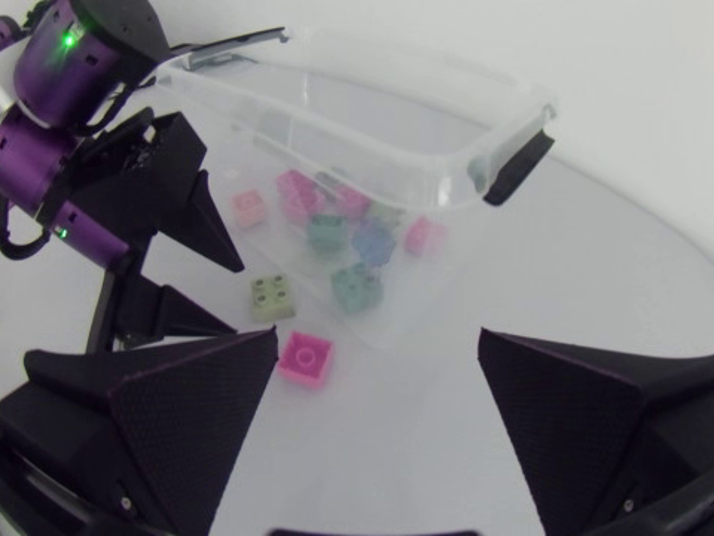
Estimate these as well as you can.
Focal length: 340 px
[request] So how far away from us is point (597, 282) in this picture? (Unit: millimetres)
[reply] 301 millimetres
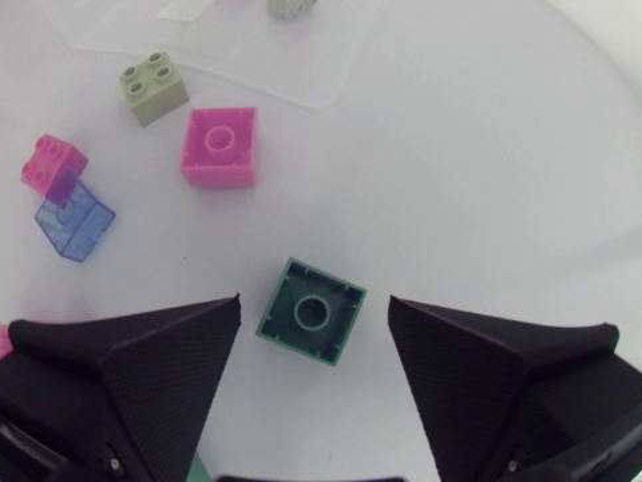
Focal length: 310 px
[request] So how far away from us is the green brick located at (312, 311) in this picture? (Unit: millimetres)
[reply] 112 millimetres
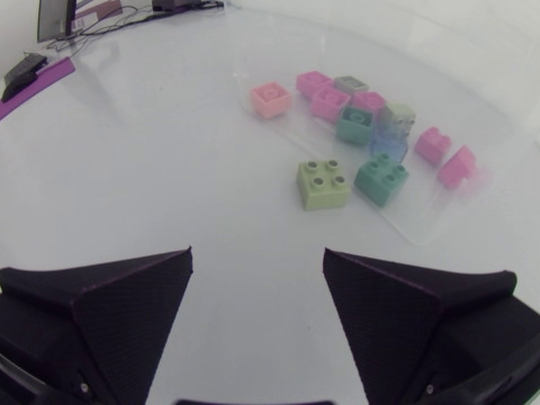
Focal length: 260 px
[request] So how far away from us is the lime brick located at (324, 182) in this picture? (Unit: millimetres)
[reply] 170 millimetres
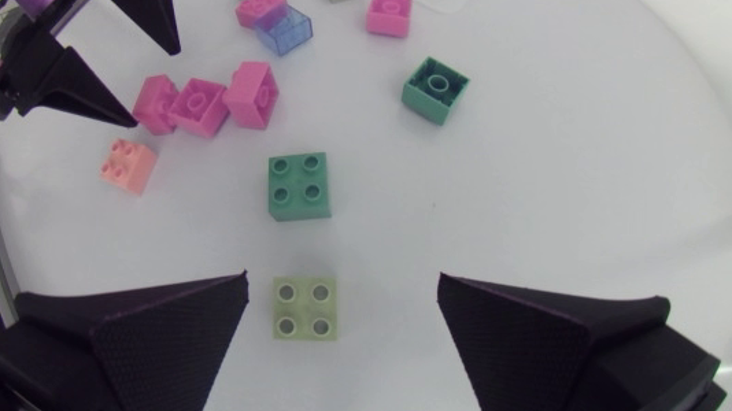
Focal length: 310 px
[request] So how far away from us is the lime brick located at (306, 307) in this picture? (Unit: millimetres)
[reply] 138 millimetres
